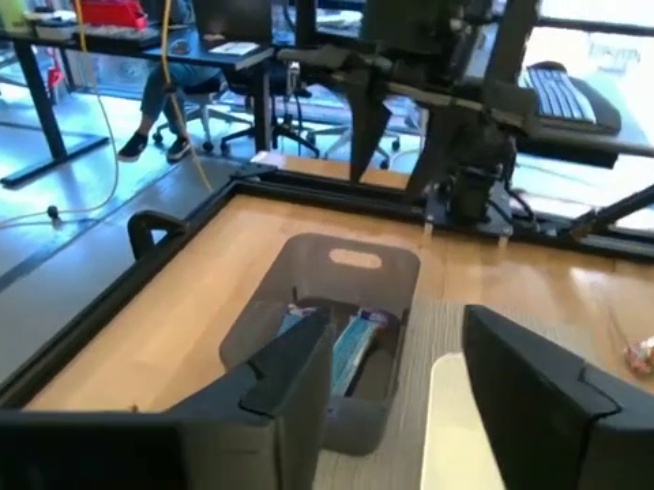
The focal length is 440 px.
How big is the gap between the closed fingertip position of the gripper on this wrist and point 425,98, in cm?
26.7

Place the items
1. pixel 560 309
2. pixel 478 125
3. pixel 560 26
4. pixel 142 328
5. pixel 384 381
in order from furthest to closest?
1. pixel 560 26
2. pixel 560 309
3. pixel 142 328
4. pixel 384 381
5. pixel 478 125

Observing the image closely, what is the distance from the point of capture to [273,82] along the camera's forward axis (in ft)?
7.49

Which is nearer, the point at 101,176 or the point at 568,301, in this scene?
the point at 568,301

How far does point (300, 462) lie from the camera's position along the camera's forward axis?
73 mm

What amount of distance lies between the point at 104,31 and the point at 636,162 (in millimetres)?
2011

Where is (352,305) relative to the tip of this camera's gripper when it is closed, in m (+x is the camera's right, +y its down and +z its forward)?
(0.014, 0.049, 0.392)

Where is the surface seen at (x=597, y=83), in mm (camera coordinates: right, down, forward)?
(723, -431, 1138)

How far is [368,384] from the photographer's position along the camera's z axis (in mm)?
409

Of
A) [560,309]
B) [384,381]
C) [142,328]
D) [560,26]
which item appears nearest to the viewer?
[384,381]

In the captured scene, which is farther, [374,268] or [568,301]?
[568,301]

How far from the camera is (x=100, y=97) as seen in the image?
3217mm

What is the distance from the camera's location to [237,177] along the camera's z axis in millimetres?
724

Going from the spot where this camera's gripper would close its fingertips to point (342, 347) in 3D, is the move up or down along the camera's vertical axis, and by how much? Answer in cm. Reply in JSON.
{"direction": "down", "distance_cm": 7.7}

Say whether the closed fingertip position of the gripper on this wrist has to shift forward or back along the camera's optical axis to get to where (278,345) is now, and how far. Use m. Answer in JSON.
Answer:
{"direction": "back", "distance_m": 0.027}

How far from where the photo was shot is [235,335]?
349 mm

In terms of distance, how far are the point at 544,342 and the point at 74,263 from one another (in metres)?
2.13

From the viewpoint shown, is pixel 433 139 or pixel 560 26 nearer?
pixel 433 139

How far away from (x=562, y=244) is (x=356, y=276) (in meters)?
0.33

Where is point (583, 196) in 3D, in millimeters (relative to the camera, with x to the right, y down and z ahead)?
(465, -88, 773)

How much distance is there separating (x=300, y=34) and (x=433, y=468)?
3.024 feet

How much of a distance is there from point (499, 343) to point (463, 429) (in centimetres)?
33.2

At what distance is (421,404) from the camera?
0.40 m

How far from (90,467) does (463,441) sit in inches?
14.95

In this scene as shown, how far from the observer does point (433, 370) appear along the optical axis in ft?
1.05

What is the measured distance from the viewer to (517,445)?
75 mm

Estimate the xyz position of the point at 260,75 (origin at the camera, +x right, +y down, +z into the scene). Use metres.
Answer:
(-0.322, -0.832, 2.182)
